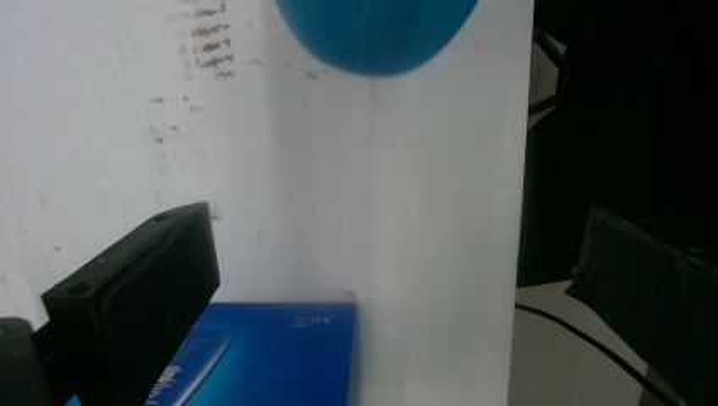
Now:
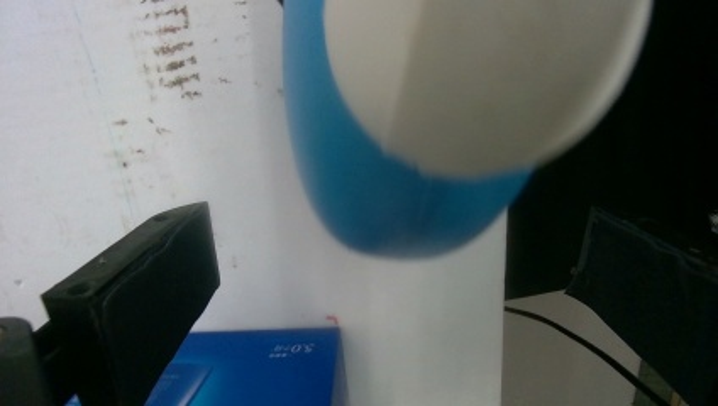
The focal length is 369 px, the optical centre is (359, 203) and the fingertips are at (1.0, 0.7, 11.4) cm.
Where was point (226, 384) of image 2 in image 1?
[248, 352]
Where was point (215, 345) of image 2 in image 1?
[240, 311]
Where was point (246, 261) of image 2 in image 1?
[269, 235]
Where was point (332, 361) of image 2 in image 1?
[349, 340]
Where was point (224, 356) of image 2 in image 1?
[248, 322]
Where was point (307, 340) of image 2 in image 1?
[325, 313]
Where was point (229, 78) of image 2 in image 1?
[261, 60]
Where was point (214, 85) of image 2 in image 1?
[246, 66]
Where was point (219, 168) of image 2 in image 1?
[248, 146]
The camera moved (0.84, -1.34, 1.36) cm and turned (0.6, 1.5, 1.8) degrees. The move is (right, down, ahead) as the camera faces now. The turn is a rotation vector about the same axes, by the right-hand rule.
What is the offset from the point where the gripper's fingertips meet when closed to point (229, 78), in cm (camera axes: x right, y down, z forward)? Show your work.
In image 1: (261, 60)
Lens distortion: small
Corrected for the turn = (261, 60) rotated by (-0.6, -1.5, -1.8) degrees = (247, 67)
Parallax in x = 247 − 229 = 18 px
Pixels from centre = 247 − 359 = -112 px
Depth = (focal length × move right − pixels from centre × move ahead) ÷ parallax = (369 × 0.84 − (-112) × 1.36) ÷ 18 = (309.96 − (-152.32)) ÷ 18 = 462.28 ÷ 18 = 25.7 cm
Right of the camera = (x − centre x) × depth ÷ focal length = (229 − 359) × 25.7 ÷ 369 = -9.1 cm
Down from the camera = (y − centre y) × depth ÷ focal length = (78 − 203) × 25.7 ÷ 369 = -8.7 cm
From the fingertips = (right, down, depth) − fingertips = (-9.1, -8.7, 25.7) − (1.0, 0.7, 11.4) = (-10.1, -9.4, 14.3) cm
Between the fingers? no
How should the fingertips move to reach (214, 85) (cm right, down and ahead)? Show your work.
In image 1: (246, 66)
Lens distortion: small
Corrected for the turn = (246, 66) rotated by (-0.6, -1.5, -1.8) degrees = (232, 73)
Parallax in x = 232 − 214 = 18 px
Pixels from centre = 232 − 359 = -127 px
Depth = (focal length × move right − pixels from centre × move ahead) ÷ parallax = (369 × 0.84 − (-127) × 1.36) ÷ 18 = (309.96 − (-172.72)) ÷ 18 = 482.68 ÷ 18 = 26.8 cm
Right of the camera = (x − centre x) × depth ÷ focal length = (214 − 359) × 26.8 ÷ 369 = -10.5 cm
Down from the camera = (y − centre y) × depth ÷ focal length = (85 − 203) × 26.8 ÷ 369 = -8.6 cm
From the fingertips = (right, down, depth) − fingertips = (-10.5, -8.6, 26.8) − (1.0, 0.7, 11.4) = (-11.5, -9.3, 15.4) cm
Between the fingers? no
